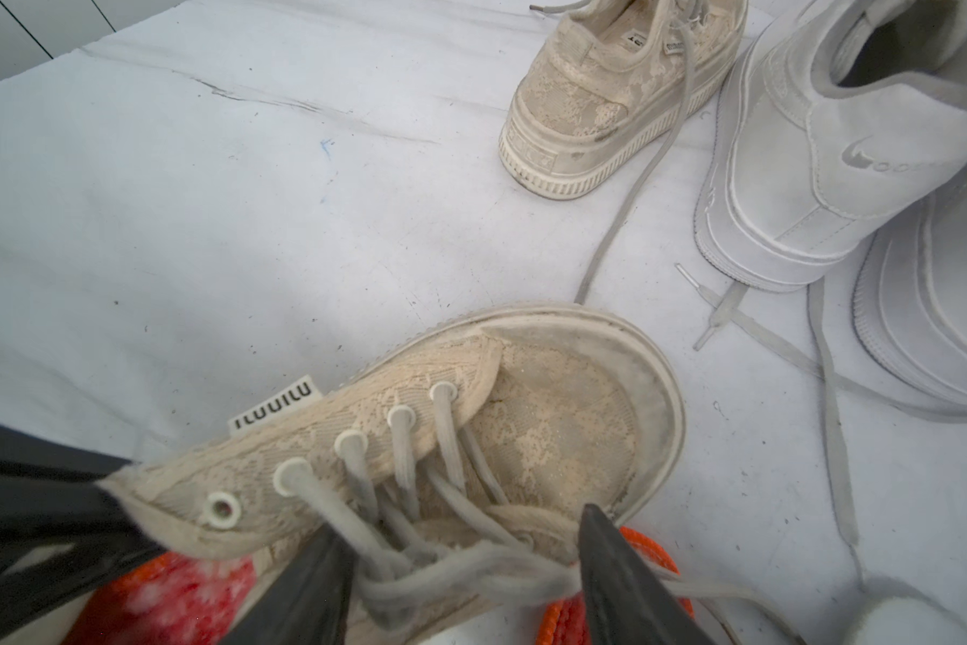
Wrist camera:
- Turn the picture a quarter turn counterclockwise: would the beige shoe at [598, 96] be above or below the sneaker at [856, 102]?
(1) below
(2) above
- (1) below
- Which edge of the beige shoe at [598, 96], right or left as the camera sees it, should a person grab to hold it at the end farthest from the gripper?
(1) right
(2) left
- (1) right
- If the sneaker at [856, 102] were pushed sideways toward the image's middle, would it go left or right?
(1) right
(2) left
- (2) left
